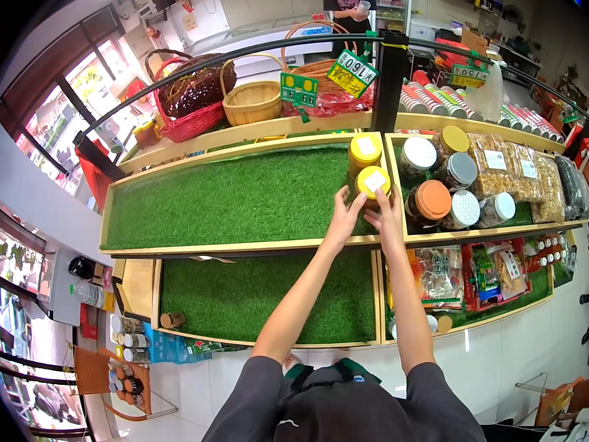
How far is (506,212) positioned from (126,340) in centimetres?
158.6

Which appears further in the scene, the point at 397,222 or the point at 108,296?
the point at 108,296

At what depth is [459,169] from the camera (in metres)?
0.446

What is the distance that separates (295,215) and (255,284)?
0.495 meters

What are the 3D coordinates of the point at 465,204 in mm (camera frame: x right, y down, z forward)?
(448, -49, 471)

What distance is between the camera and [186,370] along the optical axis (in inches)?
55.96

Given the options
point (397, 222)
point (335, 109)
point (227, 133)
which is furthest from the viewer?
point (227, 133)

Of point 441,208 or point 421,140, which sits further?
point 421,140

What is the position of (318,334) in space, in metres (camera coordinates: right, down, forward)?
(0.098, 0.486, 0.879)

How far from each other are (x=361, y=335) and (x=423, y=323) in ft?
1.739

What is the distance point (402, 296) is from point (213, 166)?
0.697 metres

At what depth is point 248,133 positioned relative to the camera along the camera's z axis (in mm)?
756

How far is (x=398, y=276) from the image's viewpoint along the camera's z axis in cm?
40.8

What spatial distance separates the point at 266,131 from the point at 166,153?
44.4cm

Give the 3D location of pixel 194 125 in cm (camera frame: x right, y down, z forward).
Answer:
(-37.5, -35.5, 73.3)

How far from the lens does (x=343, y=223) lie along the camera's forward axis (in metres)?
0.451

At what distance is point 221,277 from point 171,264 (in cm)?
33.4

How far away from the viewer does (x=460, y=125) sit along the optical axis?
0.598 m

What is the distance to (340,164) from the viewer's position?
661 mm

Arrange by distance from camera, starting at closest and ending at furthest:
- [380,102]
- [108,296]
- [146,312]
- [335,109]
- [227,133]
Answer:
[380,102], [335,109], [227,133], [146,312], [108,296]

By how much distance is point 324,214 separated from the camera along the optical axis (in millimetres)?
631

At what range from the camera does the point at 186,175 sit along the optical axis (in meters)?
0.756

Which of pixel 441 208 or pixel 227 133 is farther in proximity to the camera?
pixel 227 133
